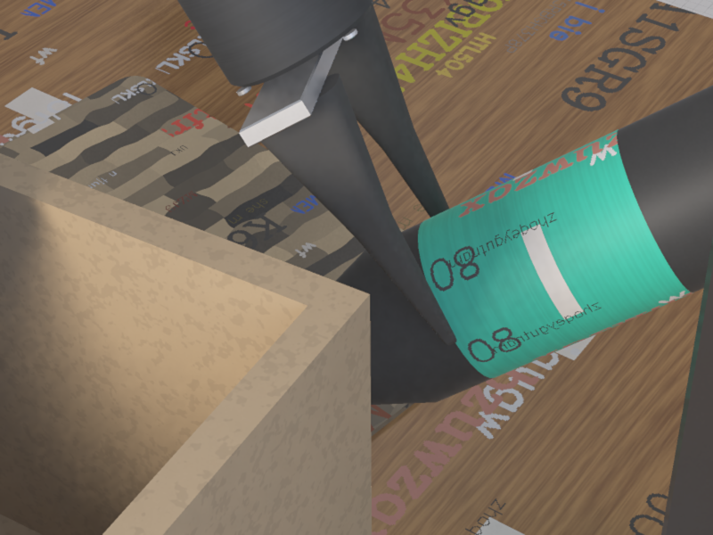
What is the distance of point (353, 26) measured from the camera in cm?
51.1

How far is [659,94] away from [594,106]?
3.5cm

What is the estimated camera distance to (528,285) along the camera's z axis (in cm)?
52.9

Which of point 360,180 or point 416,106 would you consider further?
point 416,106

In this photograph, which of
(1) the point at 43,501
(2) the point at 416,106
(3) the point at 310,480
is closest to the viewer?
(3) the point at 310,480

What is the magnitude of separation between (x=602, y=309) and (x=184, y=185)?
0.912 ft

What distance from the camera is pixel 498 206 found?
54.0 centimetres

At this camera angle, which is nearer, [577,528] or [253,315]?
[253,315]

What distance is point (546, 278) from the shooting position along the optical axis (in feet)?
1.728

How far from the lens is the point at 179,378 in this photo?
0.487m

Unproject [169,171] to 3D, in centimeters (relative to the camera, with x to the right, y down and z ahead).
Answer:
(-8.8, -4.5, 76.0)

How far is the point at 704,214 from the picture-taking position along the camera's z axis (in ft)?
1.670

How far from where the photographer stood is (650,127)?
0.525 m

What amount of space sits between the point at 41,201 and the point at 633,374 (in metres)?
0.284

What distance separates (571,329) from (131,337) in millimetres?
148

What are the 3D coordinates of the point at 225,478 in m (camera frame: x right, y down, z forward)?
(-0.032, 0.052, 0.396)

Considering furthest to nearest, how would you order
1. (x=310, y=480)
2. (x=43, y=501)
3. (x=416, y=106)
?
1. (x=416, y=106)
2. (x=43, y=501)
3. (x=310, y=480)

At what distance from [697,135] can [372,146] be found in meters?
0.285

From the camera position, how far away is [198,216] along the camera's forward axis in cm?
73.5

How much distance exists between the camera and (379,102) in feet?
1.871

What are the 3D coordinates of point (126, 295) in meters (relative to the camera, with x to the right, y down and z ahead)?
(-0.068, 0.008, 0.476)

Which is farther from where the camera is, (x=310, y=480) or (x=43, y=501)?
(x=43, y=501)

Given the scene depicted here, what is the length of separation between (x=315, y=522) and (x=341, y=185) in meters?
0.108
